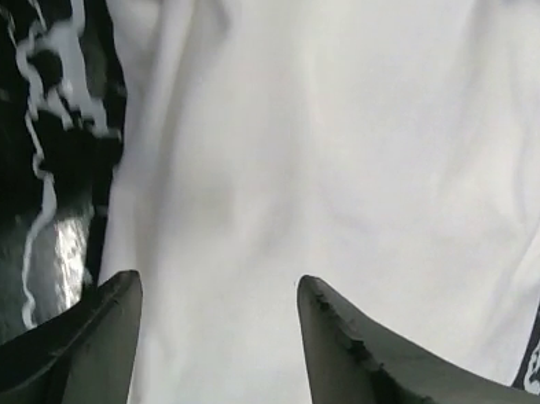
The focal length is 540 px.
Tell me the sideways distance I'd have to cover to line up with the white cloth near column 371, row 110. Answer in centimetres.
right by 5.3 centimeters
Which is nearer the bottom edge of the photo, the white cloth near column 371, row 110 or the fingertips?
the fingertips
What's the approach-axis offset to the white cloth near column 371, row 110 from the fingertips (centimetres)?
7.0 centimeters
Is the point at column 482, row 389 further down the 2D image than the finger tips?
yes
